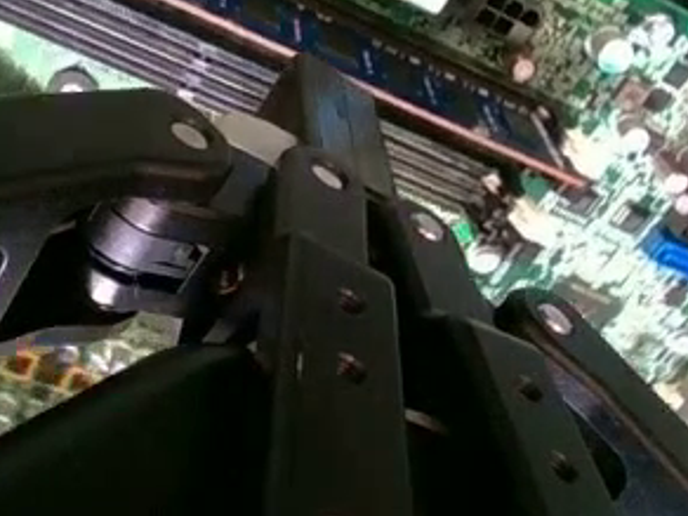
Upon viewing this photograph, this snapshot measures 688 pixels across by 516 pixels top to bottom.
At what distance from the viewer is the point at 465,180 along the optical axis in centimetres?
22.9

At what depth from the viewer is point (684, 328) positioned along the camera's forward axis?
27.4cm

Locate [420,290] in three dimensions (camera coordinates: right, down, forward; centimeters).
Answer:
(0.9, 0.4, 11.2)

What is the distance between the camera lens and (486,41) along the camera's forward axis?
0.21 metres

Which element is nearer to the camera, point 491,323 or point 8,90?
point 491,323

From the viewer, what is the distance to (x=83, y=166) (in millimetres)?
94

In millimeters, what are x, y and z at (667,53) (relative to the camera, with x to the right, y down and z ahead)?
(76, -48, 220)

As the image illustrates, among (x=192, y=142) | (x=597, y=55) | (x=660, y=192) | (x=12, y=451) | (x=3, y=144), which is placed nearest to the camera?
(x=12, y=451)

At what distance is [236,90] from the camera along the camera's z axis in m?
0.21

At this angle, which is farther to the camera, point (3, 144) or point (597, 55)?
point (597, 55)

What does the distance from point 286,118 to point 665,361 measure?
0.585ft

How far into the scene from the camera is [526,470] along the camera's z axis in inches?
3.25

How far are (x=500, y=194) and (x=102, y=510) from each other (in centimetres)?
17.0

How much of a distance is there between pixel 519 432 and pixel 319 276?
0.078ft

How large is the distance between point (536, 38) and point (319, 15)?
0.176ft

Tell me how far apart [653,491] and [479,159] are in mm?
132

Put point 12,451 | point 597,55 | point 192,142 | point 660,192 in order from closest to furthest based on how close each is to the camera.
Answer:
point 12,451
point 192,142
point 597,55
point 660,192

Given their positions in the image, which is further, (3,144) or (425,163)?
(425,163)

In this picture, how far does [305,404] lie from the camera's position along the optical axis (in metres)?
0.08

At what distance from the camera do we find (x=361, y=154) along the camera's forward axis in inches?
5.43

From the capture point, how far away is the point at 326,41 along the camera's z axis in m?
0.18

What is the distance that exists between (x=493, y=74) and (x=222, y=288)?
0.413 feet

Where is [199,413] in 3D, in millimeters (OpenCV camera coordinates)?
(-13, 13, 82)
